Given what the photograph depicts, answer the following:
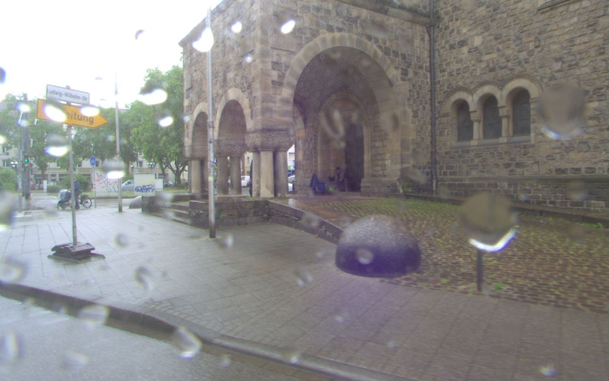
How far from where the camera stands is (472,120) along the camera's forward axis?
13832 mm

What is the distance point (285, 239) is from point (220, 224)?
8.38ft

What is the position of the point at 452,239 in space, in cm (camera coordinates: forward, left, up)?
(763, -276, -87)

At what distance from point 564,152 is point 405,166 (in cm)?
479

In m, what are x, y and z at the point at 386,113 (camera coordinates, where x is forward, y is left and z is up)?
(14.68, -2.97, 2.68)

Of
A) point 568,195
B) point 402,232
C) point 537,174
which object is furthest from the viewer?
point 537,174

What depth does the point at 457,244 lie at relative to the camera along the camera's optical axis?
23.6 feet

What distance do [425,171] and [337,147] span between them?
4629 millimetres

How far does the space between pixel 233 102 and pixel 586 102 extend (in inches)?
401

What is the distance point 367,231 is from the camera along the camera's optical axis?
583 cm

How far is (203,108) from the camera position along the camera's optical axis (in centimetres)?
1515

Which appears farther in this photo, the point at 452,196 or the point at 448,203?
the point at 452,196

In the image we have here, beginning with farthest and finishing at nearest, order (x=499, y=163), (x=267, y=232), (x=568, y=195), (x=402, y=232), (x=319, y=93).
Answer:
(x=319, y=93), (x=499, y=163), (x=568, y=195), (x=267, y=232), (x=402, y=232)

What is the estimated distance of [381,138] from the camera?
1498cm

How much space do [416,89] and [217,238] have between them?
30.5ft

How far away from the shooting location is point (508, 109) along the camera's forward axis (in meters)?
12.9

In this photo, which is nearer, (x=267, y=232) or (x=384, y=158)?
(x=267, y=232)

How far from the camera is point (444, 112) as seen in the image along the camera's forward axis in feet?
48.2

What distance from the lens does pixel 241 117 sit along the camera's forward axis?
14.1 m

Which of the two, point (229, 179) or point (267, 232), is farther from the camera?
point (229, 179)

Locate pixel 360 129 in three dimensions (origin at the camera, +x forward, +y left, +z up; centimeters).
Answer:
(1834, -250, 263)

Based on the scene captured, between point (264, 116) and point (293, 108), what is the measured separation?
3.22 ft

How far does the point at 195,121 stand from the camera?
627 inches
